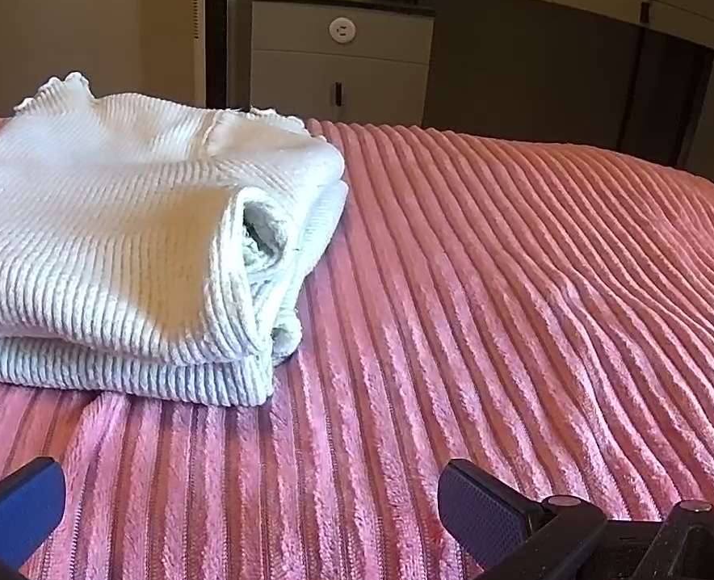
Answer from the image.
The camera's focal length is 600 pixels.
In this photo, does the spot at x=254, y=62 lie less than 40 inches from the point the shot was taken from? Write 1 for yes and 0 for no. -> 0
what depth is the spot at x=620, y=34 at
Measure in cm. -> Approximately 159.6 centimetres.
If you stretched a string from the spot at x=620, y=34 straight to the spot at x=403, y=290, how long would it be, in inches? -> Approximately 67.6 inches.
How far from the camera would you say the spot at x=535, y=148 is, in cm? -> The camera is 48.9 centimetres from the spot at x=535, y=148.
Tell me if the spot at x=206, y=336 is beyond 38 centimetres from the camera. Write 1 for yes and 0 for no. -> 0
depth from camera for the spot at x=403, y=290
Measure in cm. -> Approximately 28.9 centimetres.
